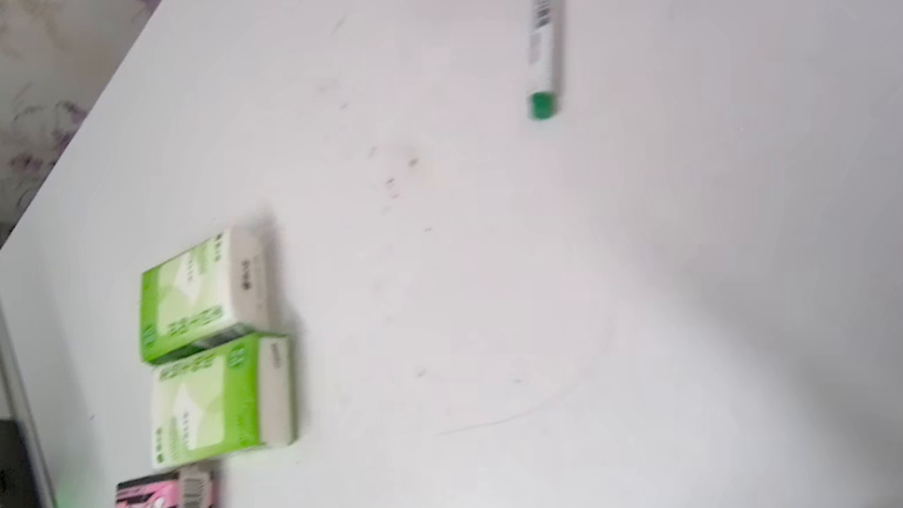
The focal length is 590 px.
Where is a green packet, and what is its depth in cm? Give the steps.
Position in the image: (222, 392)
Endpoints: (211, 349), (231, 451)
Size in the image = √((231 - 211)² + (451 - 349)²) = 104 px
Real size ≈ 4.8 cm
Distance from the camera = focal length · real size / size in the image = 590 · 4.8 / 104 = 27.2 cm
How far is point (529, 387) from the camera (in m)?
0.23
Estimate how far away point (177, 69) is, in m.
0.41
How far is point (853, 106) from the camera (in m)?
0.19
